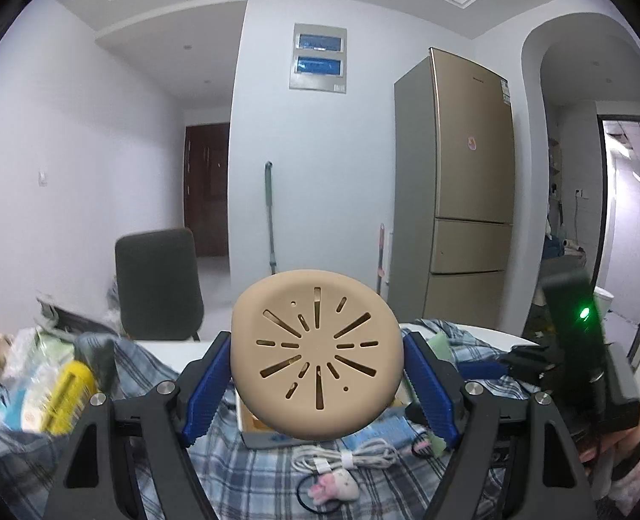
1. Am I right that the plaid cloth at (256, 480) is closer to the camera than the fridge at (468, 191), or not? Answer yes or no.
yes
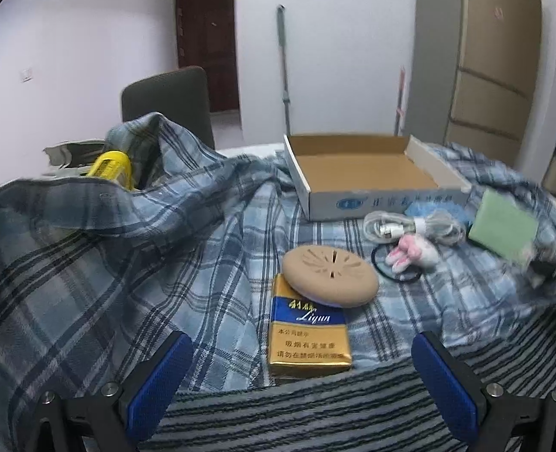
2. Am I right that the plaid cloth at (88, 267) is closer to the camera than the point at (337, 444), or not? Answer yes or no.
no
